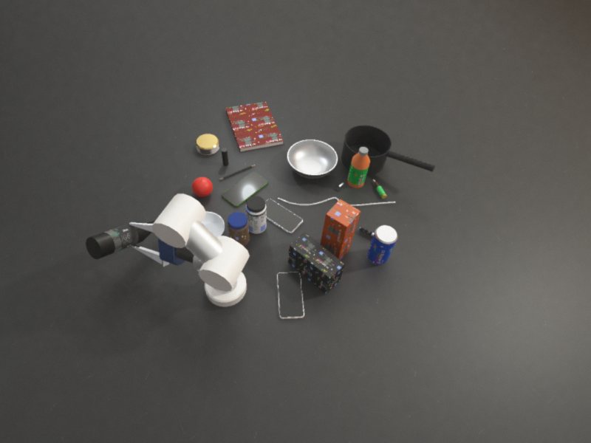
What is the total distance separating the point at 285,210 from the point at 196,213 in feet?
1.440

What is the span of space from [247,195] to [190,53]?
93.4 cm

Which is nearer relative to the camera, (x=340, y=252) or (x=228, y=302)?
(x=228, y=302)

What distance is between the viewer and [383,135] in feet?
4.795

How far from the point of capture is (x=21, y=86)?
64.86 inches

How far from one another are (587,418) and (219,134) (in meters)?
1.428

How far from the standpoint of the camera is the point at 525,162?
154.0 centimetres

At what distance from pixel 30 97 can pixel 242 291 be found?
1.269m

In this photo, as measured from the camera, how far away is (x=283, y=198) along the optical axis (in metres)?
1.359

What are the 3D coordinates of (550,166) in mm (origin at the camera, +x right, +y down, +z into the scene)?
(989, -213, 1532)

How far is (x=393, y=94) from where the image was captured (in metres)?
1.758

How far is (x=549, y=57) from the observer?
2.027 m

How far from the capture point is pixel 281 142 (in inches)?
59.67

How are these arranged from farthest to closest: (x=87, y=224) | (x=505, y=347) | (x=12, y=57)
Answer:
1. (x=12, y=57)
2. (x=87, y=224)
3. (x=505, y=347)

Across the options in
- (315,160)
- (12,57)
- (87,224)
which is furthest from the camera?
(12,57)

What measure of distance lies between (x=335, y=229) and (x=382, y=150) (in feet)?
1.777

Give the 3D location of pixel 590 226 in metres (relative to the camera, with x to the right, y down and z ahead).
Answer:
(1.016, 0.017, 1.361)

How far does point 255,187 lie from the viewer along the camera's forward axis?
1369 mm

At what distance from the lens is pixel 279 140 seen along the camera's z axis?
1.508m

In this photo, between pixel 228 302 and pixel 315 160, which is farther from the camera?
pixel 315 160

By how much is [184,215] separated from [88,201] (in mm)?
588

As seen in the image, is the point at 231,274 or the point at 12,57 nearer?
the point at 231,274

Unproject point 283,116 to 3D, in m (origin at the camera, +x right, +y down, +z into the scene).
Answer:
(-0.050, -0.432, 1.625)
